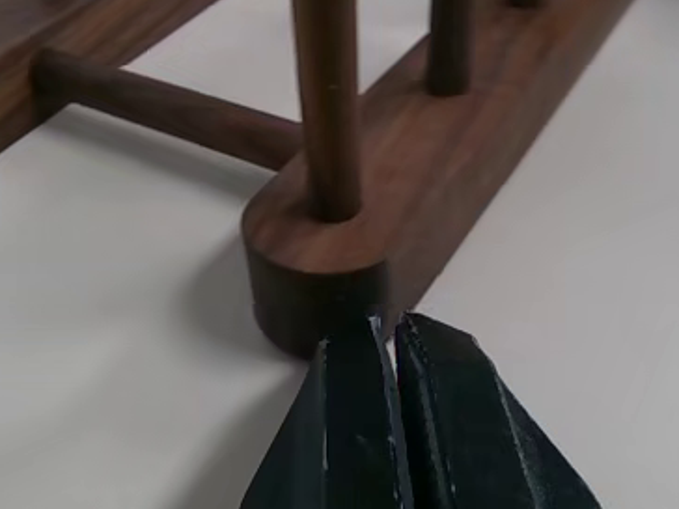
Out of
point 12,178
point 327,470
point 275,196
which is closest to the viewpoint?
point 327,470

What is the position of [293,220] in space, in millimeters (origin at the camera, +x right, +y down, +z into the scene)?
(-7, -5, 110)

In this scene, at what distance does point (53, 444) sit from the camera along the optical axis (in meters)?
0.107

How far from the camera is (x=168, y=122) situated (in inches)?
5.79

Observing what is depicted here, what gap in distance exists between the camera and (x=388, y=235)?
0.106m

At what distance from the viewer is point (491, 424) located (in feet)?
0.231

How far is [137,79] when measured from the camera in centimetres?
15.3

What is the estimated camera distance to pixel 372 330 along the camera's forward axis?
0.293 feet

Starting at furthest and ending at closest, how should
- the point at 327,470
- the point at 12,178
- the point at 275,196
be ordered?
1. the point at 12,178
2. the point at 275,196
3. the point at 327,470

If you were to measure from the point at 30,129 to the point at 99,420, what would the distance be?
3.47 inches

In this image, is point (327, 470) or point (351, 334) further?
point (351, 334)

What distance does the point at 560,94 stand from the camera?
0.163 metres

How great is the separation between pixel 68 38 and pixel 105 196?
0.047 m

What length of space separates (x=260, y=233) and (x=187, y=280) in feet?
0.097

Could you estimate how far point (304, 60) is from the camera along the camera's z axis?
0.097 metres

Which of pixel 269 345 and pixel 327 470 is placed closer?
pixel 327 470

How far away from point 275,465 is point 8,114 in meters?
0.126

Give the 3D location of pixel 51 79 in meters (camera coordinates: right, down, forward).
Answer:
(-0.064, -0.039, 0.164)

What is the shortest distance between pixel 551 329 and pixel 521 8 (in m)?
0.072

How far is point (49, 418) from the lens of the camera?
110 mm

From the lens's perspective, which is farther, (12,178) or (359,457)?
(12,178)

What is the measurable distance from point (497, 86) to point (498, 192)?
0.025 meters

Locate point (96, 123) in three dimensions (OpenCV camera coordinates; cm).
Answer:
(-5.7, -3.1, 17.2)
